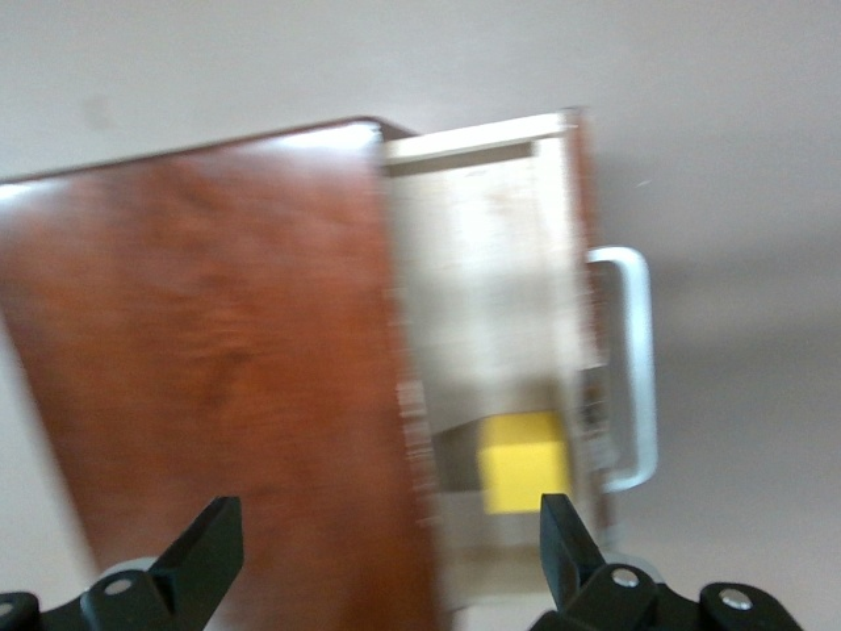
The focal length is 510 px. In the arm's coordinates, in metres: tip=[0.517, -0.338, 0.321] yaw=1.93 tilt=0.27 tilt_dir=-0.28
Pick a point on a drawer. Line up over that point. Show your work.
Drawer: at (486, 303)
Spot straight below the gripper: (454, 331)
Gap right in the picture ~ 0.021 m
Gap up in the picture ~ 0.020 m
Picture right, in the arm's axes = (cos(yaw), sin(yaw)) = (cos(1.93), sin(1.93)) = (-0.352, 0.936)
Picture up, in the arm's axes = (-sin(yaw), cos(yaw)) = (-0.936, -0.352)
Move = gap right * picture right + gap up * picture up = 0.021 * (-0.352, 0.936) + 0.020 * (-0.936, -0.352) = (-0.026, 0.013) m
New position = tip + move = (0.517, -0.338) + (-0.026, 0.013) = (0.491, -0.325) m
Length of the move = sqrt((-0.026)**2 + 0.013**2) = 0.029 m
Lined up already (within 0.02 m)? 0.029 >= 0.02, so no
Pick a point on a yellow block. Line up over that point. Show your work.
Yellow block: at (524, 460)
Spot straight below the gripper: (454, 331)
Gap right in the picture ~ 0.048 m
Gap up in the picture ~ -0.060 m
Picture right, in the arm's axes = (cos(yaw), sin(yaw)) = (cos(1.93), sin(1.93)) = (-0.352, 0.936)
Picture up, in the arm's axes = (-sin(yaw), cos(yaw)) = (-0.936, -0.352)
Move = gap right * picture right + gap up * picture up = 0.048 * (-0.352, 0.936) + (-0.060) * (-0.936, -0.352) = (0.039, 0.066) m
New position = tip + move = (0.517, -0.338) + (0.039, 0.066) = (0.556, -0.272) m
Length of the move = sqrt(0.039**2 + 0.066**2) = 0.077 m
Lined up already (within 0.02 m)? 0.077 >= 0.02, so no
